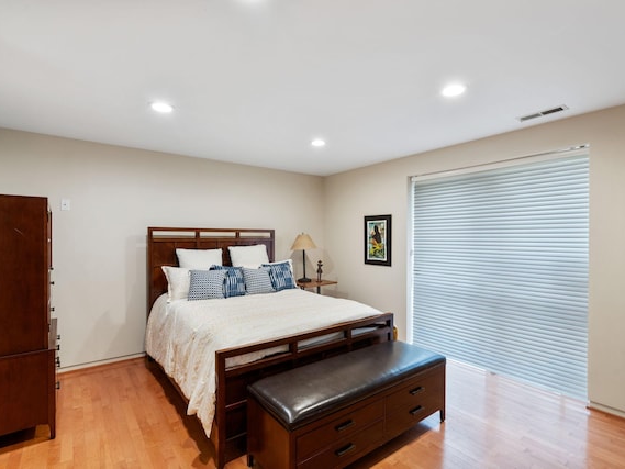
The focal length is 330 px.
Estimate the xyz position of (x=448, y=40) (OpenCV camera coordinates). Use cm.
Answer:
(69, -98, 164)

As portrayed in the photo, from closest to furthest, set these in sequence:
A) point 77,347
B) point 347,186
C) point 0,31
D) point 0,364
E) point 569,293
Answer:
point 0,31 → point 0,364 → point 569,293 → point 77,347 → point 347,186

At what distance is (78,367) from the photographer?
338cm

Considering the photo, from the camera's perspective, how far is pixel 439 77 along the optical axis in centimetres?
202

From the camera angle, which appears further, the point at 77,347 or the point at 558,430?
the point at 77,347

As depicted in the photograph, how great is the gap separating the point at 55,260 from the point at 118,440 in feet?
6.39

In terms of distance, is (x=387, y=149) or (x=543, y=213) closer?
(x=543, y=213)

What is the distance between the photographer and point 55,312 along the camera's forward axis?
10.8 feet

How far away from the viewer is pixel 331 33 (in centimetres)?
160

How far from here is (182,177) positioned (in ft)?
13.1

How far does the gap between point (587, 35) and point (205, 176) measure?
148 inches

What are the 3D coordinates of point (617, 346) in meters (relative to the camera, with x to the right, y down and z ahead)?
(2.31, 0.85, 2.41)

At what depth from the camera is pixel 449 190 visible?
369cm

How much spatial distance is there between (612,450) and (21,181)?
515cm

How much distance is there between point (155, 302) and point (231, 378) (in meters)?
1.97

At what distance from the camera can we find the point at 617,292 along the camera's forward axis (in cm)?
241

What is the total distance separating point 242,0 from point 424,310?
3.63 metres

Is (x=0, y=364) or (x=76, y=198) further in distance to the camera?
(x=76, y=198)

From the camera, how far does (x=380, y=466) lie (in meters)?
1.97

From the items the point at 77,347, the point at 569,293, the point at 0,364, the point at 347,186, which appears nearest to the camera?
the point at 0,364

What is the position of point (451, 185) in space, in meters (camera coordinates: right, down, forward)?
(1.59, -0.56, 3.67)

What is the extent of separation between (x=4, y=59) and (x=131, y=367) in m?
2.87

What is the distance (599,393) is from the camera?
251 centimetres
